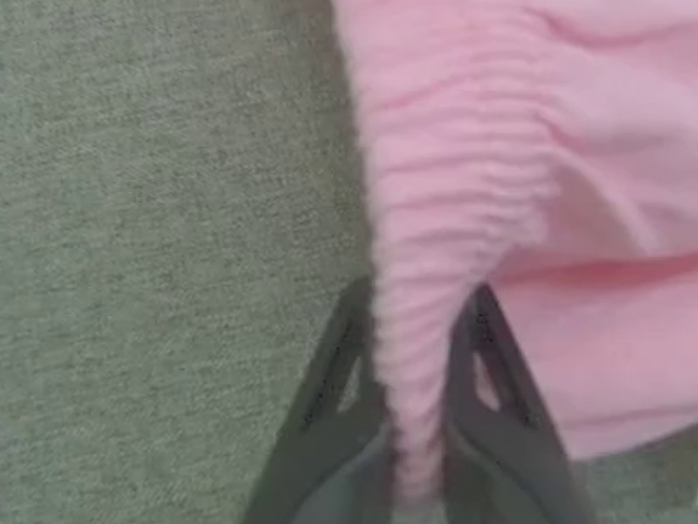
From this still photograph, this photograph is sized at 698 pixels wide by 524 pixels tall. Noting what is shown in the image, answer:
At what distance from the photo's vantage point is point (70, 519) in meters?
0.15

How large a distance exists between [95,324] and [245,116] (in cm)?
5.0

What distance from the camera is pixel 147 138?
0.17 m

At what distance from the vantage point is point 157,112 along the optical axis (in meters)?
0.17

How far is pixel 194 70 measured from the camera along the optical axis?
177mm

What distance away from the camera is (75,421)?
0.15 m

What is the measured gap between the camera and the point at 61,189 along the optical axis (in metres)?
0.17

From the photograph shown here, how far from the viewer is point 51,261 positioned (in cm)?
16.2

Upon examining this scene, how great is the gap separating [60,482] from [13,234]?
0.157 ft

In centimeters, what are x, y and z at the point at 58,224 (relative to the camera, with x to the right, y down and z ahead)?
(-5.5, -0.7, 16.5)

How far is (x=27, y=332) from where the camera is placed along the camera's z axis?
0.518 feet

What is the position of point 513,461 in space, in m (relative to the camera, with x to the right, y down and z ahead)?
(0.015, 0.018, 0.077)

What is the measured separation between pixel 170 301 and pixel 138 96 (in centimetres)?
4.5

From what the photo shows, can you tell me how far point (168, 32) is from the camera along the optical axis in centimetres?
18.1

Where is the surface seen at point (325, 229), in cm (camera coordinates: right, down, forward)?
(-0.5, -0.6, 16.3)
